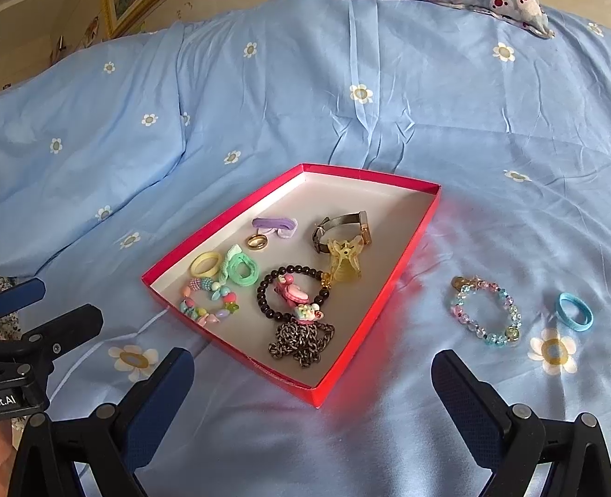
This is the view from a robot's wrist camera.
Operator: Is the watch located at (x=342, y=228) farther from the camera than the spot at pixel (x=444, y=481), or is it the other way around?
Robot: The watch located at (x=342, y=228).
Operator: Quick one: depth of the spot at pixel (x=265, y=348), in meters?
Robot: 0.200 m.
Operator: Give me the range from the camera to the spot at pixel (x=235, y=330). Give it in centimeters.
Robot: 21.8 cm.
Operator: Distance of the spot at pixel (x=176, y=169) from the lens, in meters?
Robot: 0.721 m.
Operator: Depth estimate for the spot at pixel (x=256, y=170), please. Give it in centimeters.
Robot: 55.3 cm.
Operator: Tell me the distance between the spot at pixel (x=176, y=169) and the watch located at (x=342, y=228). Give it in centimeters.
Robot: 60.9 cm.
